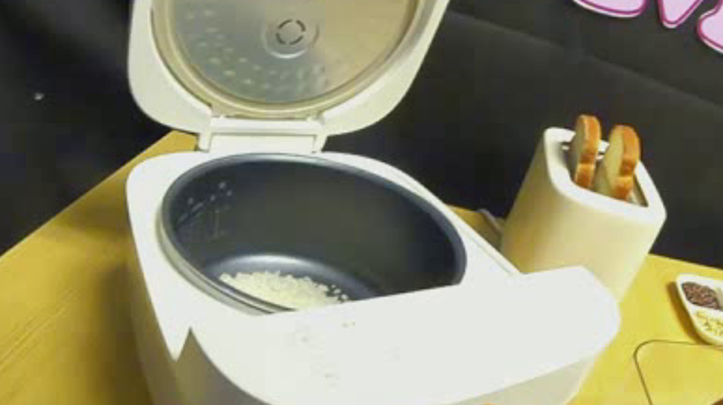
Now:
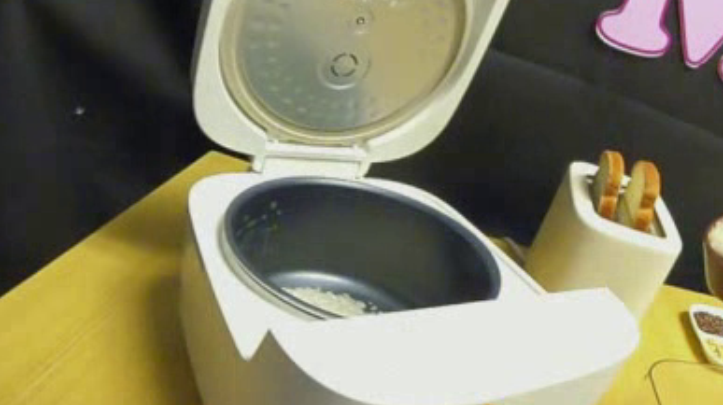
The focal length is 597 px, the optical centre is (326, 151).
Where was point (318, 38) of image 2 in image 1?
[259, 4]
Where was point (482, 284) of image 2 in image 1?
[449, 265]
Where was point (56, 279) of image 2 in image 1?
[9, 272]
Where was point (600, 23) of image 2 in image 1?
out of view
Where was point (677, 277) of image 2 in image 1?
[662, 246]
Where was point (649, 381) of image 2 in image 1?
[635, 364]
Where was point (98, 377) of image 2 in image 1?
[50, 375]
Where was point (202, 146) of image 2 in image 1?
[153, 125]
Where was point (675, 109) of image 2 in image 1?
[653, 71]
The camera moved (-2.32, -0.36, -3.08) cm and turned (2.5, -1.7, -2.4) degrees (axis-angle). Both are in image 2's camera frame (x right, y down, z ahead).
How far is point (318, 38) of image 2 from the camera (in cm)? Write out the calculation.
In image 1: (259, 4)
Lens distortion: too large to triangulate
Depth: about 43.6 cm
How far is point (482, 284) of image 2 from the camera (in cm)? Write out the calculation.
In image 1: (449, 265)
Lens distortion: too large to triangulate
Depth: about 39.7 cm
